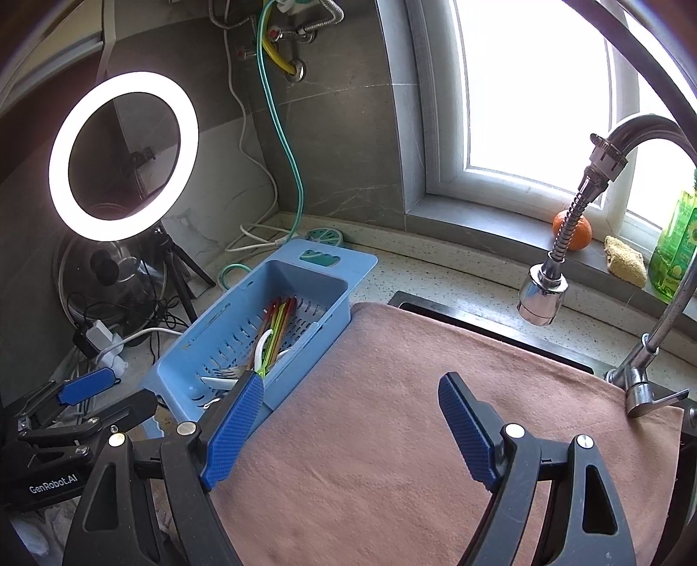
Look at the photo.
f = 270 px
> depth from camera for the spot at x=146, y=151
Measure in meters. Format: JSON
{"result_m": 0.318}
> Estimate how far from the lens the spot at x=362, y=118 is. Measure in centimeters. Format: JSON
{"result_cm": 37.7}
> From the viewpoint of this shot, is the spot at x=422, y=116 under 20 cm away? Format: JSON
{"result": false}
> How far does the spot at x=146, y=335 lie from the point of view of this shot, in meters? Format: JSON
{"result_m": 0.462}
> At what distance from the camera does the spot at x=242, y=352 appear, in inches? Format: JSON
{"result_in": 15.4}
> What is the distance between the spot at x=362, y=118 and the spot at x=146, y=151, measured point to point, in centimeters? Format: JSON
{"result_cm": 39.0}
